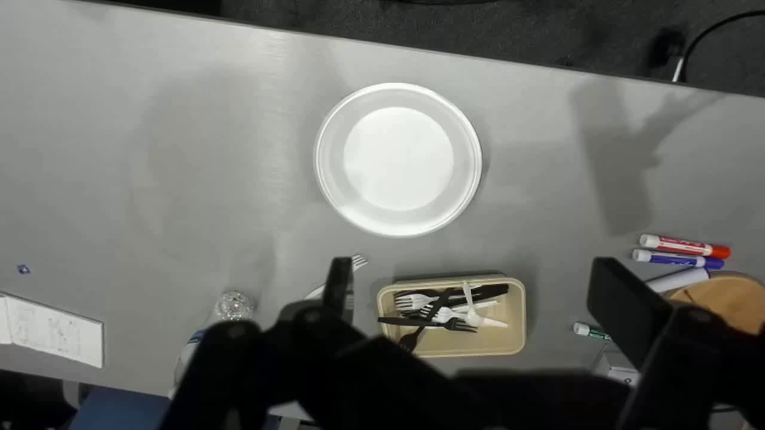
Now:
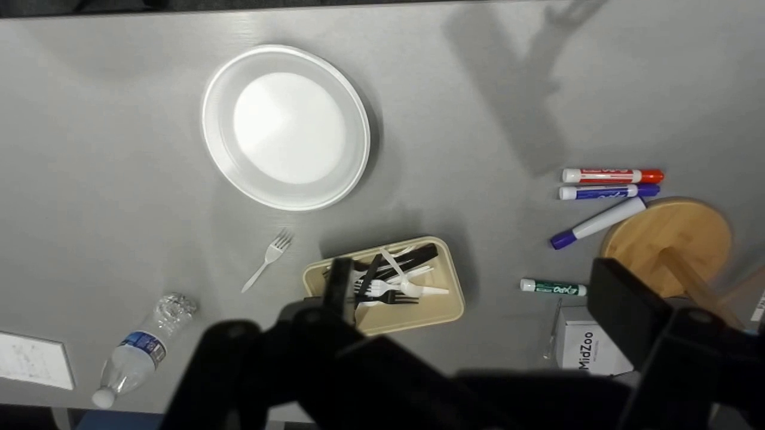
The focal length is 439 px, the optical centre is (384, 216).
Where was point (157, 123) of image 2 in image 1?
[267, 134]
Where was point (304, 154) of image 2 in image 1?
[405, 184]
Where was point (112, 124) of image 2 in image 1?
[221, 127]
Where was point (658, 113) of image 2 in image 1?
[740, 199]
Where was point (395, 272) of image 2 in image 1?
[464, 303]
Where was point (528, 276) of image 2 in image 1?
[584, 321]
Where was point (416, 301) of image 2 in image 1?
[474, 330]
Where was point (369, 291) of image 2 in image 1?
[436, 317]
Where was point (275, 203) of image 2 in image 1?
[368, 225]
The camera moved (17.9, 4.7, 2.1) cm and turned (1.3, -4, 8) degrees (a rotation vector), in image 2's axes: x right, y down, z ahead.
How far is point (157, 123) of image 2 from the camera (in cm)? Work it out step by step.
Same point in image 1: (267, 134)
Lens distortion: small
Without the rotation = (267, 134) rotated by (-1.3, 4, -8) degrees = (290, 160)
Disparity in x = 290 - 157 = 133 px
Pixels from centre = 290 - 384 = -94 px
Depth = (focal length * move right - pixels from centre * move ahead) / disparity = (439 * 17.9 - (-94) * 2.1) / 133 = (7858.1 - (-197.4)) / 133 = 8055.5 / 133 = 60.6 cm
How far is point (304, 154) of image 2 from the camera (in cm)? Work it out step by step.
Same point in image 1: (405, 184)
Lens distortion: small
Without the rotation = (405, 184) rotated by (-1.3, 4, -8) degrees = (432, 189)
Disparity in x = 432 - 304 = 128 px
Pixels from centre = 432 - 384 = 48 px
Depth = (focal length * move right - pixels from centre * move ahead) / disparity = (439 * 17.9 - 48 * 2.1) / 128 = (7858.1 - 100.8) / 128 = 7757.3 / 128 = 60.6 cm
